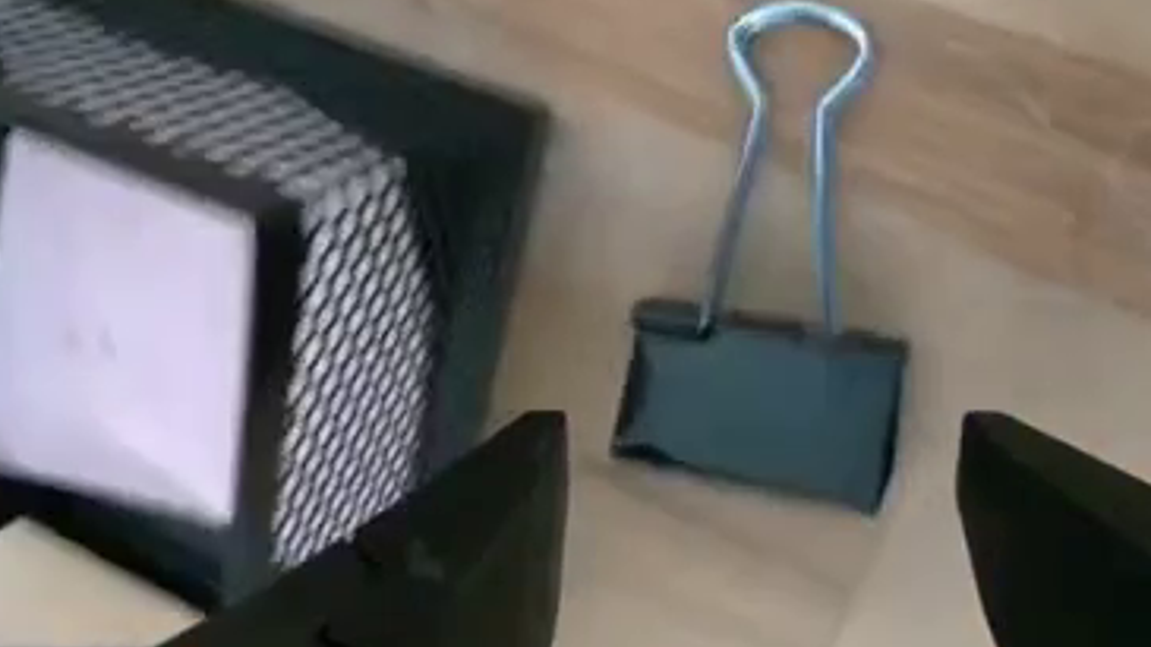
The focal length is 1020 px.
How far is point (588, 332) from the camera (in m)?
0.130
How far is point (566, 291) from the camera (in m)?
0.129
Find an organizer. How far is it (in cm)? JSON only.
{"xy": [127, 304], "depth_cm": 13.8}
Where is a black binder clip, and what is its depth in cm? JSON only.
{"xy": [761, 399], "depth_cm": 11.7}
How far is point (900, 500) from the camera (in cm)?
12.5
